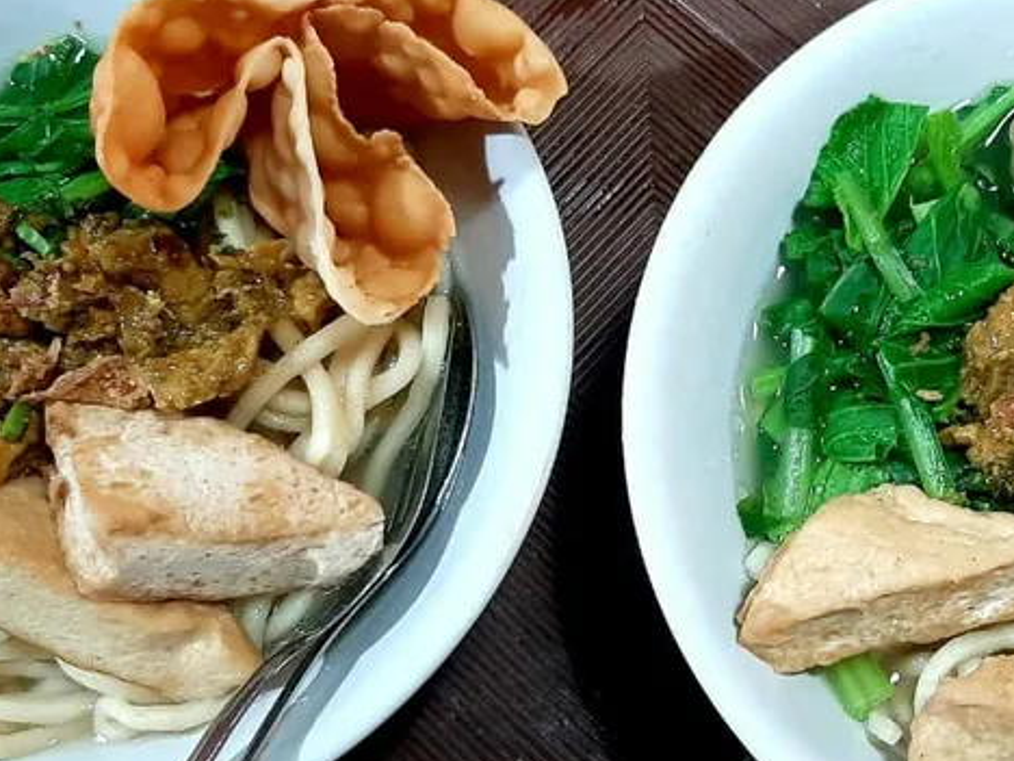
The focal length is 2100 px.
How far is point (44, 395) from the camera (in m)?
0.355
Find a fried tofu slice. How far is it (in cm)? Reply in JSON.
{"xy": [921, 577], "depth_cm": 35.1}
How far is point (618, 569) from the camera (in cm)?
41.0
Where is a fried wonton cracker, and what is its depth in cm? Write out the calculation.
Location: (347, 196)
Edge pixels: (282, 68), (412, 304)
Apparent span = sqrt((412 - 282)^2 + (304 - 68)^2) = 269 px
True span: about 4.5 cm
Depth = focal length * true span / apparent span = 2100 * 4.5 / 269 = 35.1 cm
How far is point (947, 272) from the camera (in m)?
0.381
